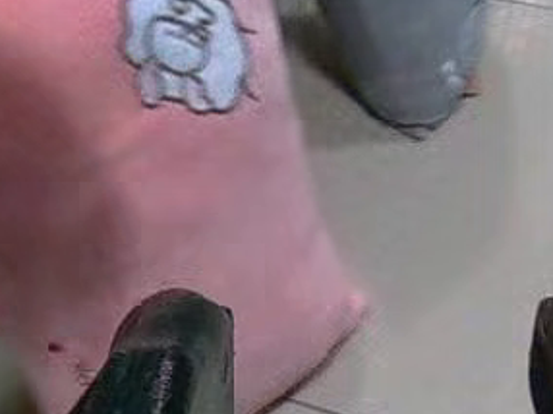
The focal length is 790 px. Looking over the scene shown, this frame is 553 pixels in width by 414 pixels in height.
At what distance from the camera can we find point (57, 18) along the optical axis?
0.39m

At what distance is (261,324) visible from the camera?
515 millimetres

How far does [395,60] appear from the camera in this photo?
2.342ft

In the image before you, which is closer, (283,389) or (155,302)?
(155,302)

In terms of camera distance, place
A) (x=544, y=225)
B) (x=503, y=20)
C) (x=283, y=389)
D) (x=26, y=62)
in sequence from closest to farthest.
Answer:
(x=26, y=62)
(x=283, y=389)
(x=544, y=225)
(x=503, y=20)

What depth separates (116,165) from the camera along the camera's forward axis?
415mm

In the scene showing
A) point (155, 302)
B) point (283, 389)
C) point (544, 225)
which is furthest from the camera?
point (544, 225)

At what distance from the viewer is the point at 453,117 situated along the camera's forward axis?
30.70 inches

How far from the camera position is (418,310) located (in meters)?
0.64

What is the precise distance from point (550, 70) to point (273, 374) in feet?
1.54

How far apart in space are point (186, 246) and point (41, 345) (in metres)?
0.10

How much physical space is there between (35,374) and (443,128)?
0.47 metres

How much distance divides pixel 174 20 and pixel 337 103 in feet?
1.35

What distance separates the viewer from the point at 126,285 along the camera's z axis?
0.44 m

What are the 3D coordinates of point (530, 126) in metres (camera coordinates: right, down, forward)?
(0.249, -0.078, 0.766)

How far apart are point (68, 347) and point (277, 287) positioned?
0.14 m

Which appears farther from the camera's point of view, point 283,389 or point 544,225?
point 544,225

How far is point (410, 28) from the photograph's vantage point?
69.4 centimetres

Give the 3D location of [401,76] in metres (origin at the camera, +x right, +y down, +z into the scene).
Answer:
(0.114, -0.118, 0.725)

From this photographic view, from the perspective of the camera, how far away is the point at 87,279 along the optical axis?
43.4 cm

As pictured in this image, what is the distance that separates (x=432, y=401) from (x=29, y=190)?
346 millimetres

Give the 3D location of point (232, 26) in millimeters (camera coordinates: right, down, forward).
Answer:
(-23, -95, 429)

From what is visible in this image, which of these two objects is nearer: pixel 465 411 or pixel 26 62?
pixel 26 62
